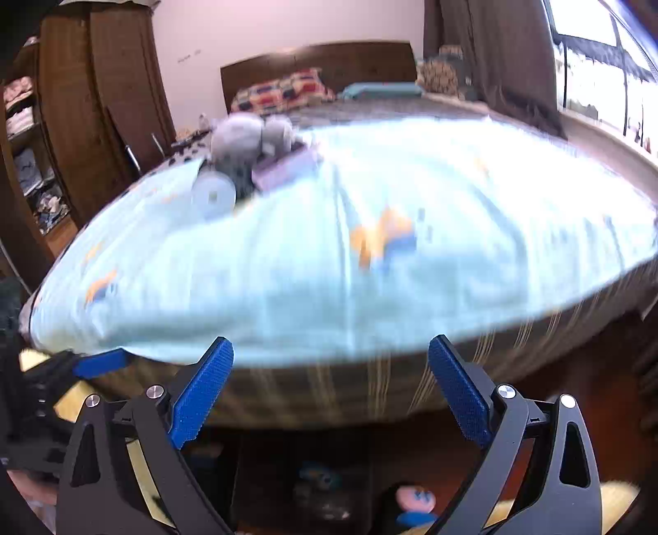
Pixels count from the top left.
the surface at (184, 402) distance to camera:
2.6 in.
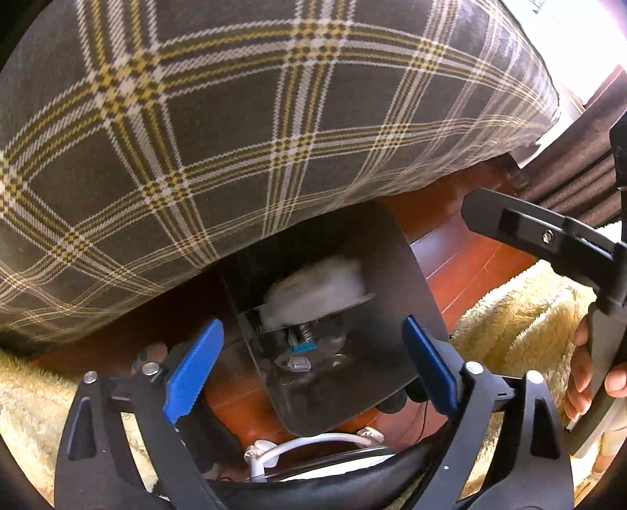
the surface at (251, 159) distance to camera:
2.3 in.
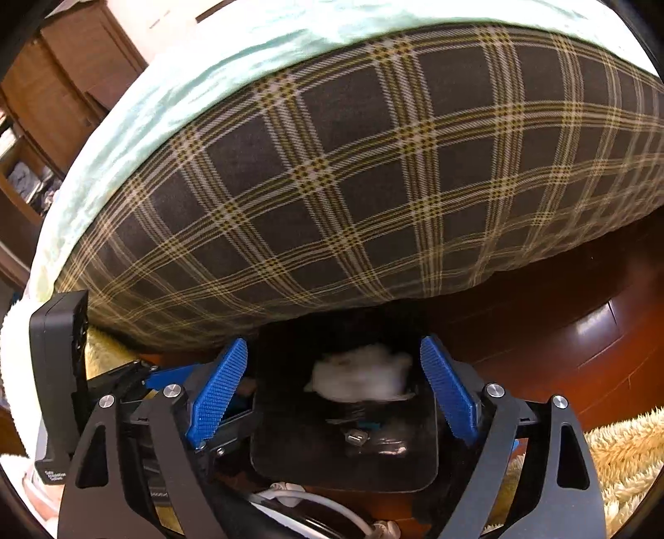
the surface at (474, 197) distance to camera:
3.4 in.
